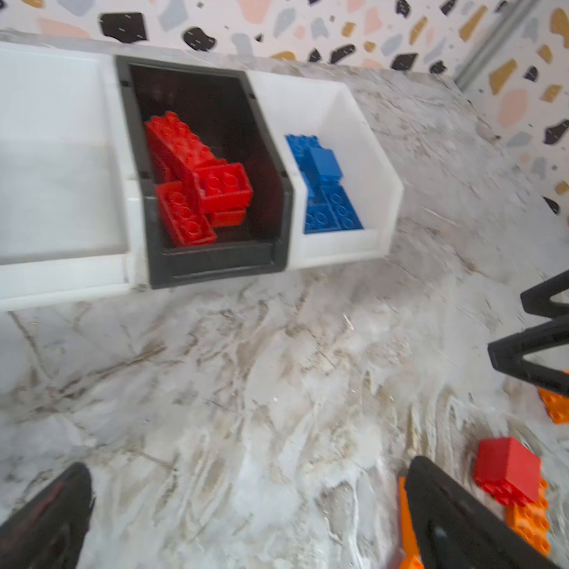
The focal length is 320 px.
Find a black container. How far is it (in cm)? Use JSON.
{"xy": [210, 97], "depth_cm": 31.1}
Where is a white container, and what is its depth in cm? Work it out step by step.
Pixel: (308, 107)
Endpoints: (314, 80), (352, 261)
Apparent span = sqrt((352 - 314)**2 + (261 - 80)**2) = 185 px
True span ~ 18.6 cm
Distance from the camera = focal length * true span / apparent span = 320 * 18.6 / 185 = 32.2 cm
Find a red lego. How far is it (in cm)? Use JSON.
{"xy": [507, 467], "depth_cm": 26.7}
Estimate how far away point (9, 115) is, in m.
0.272
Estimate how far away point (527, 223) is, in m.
0.495
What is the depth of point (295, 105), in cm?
34.8
